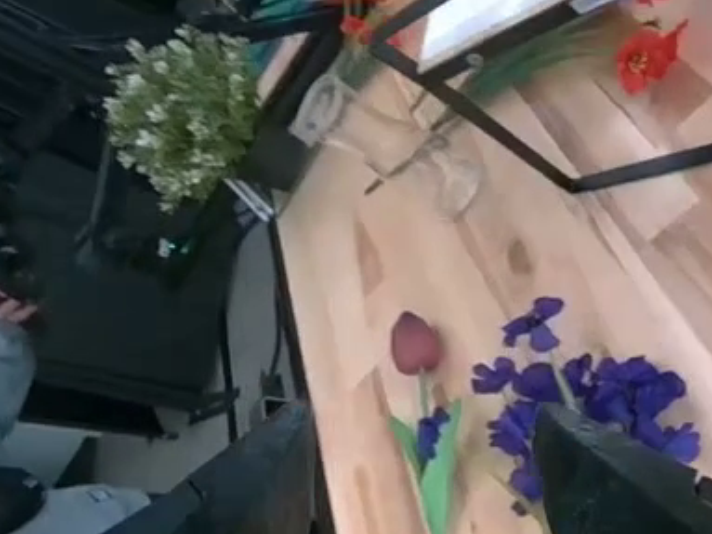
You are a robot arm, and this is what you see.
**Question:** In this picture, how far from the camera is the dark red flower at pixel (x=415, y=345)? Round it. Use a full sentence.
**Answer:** Along the camera's viewing axis, the dark red flower at pixel (x=415, y=345) is 46 cm out.

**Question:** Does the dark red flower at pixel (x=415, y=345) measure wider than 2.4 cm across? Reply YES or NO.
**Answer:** YES

